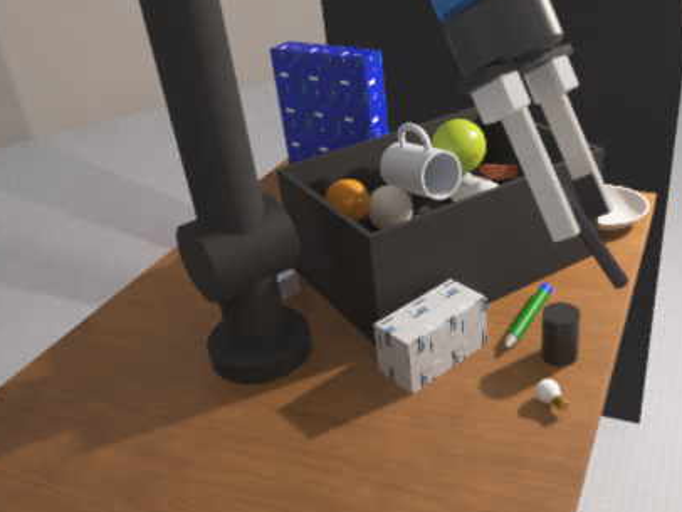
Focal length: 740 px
From the lens, the ball at <388, 207> is about 105.5 centimetres away.
Of the pair point <545, 274> and the box at <430, 334>, the one farther out is point <545, 274>.
Point <407, 256> is at a depth of 89.9 centimetres.
In the depth comparison of the marker at <528, 316> and point <449, 32>, the closer one is point <449, 32>.
